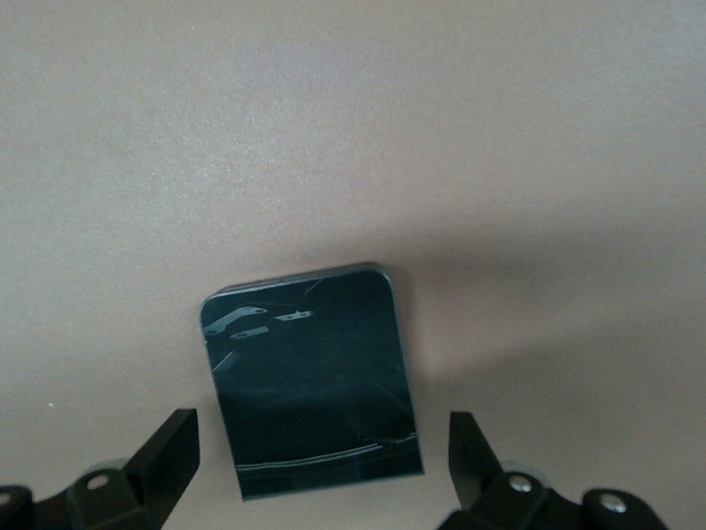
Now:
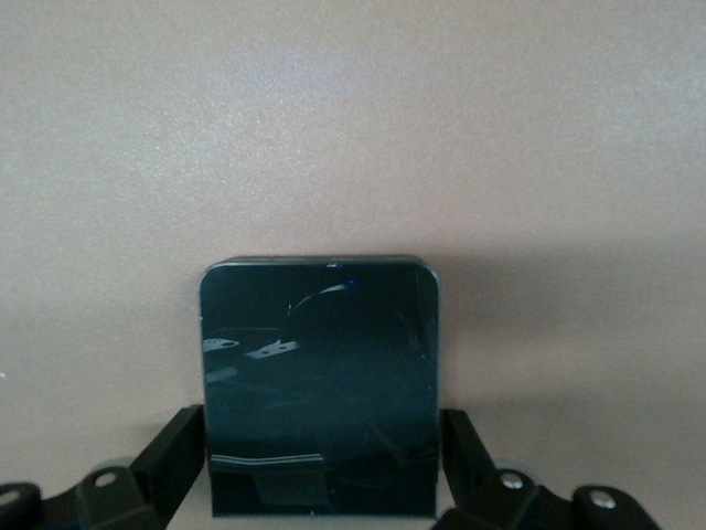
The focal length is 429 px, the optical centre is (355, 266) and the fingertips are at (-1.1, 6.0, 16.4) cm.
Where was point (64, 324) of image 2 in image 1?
[95, 356]
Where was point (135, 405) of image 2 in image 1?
[162, 416]
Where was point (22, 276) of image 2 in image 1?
[56, 322]
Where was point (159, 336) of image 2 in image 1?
[174, 356]
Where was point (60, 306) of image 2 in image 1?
[89, 342]
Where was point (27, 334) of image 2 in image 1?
[66, 368]
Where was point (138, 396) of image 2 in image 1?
[163, 408]
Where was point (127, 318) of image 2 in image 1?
[145, 345]
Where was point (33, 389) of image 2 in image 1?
[76, 412]
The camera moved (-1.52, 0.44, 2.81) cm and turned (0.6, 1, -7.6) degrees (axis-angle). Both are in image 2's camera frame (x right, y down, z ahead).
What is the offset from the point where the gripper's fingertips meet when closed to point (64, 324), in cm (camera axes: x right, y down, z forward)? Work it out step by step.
Match in image 1: (95, 356)
Lens distortion: small
Corrected for the turn = (95, 356) rotated by (-0.6, -1, 7.6) degrees = (74, 326)
Disparity in x = 74 - 64 = 10 px
Pixels from centre = 74 - 355 = -281 px
Depth = (focal length * move right - pixels from centre * move ahead) / disparity = (429 * (-1.52) - (-281) * 2.81) / 10 = (-652.08 - (-789.61)) / 10 = 137.53 / 10 = 13.8 cm
Right of the camera = (x - centre x) * depth / focal length = (64 - 355) * 13.8 / 429 = -9.4 cm
Down from the camera = (y - centre y) * depth / focal length = (324 - 266) * 13.8 / 429 = 1.9 cm
From the fingertips = (right, down, depth) - fingertips = (-9.4, 1.9, 13.8) - (-1.1, 6.0, 16.4) = (-8.3, -4.1, -2.6) cm
Would closing now pinch that exact spot? no
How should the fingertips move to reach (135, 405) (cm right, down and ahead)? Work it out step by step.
Match in image 1: (162, 416)
Lens distortion: small, but the point shifts too little to triangulate reliably
Depth ~ 14.8 cm
Right of the camera ~ -7.7 cm
Down from the camera ~ 4.9 cm
From the fingertips = (right, down, depth) - fingertips = (-7.7, 4.9, 14.8) - (-1.1, 6.0, 16.4) = (-6.6, -1.1, -1.6) cm
Would closing now pinch that exact spot? no
